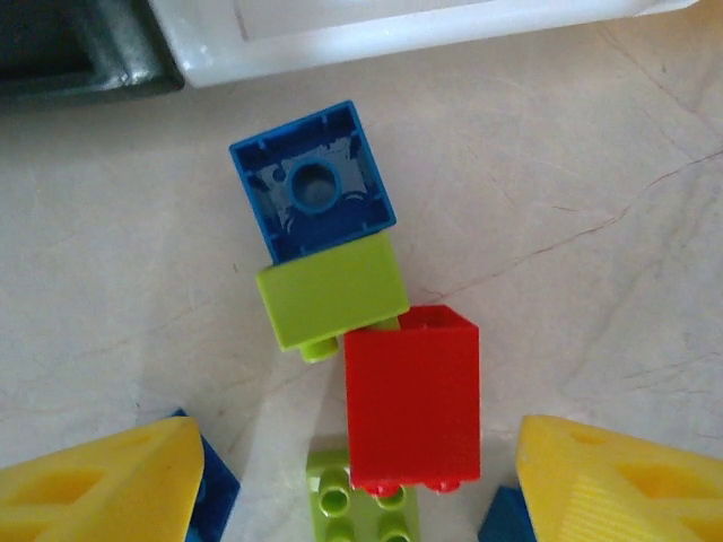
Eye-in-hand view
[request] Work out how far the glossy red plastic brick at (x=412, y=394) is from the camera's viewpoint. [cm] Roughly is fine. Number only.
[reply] 10
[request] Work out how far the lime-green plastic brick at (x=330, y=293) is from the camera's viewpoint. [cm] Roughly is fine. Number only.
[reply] 10
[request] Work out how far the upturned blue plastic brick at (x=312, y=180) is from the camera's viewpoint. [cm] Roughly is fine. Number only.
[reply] 11
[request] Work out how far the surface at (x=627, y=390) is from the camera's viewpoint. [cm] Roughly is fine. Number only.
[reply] 14
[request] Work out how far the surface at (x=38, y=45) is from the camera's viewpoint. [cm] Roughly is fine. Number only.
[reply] 9
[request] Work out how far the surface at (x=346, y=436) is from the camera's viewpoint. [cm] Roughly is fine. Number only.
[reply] 14
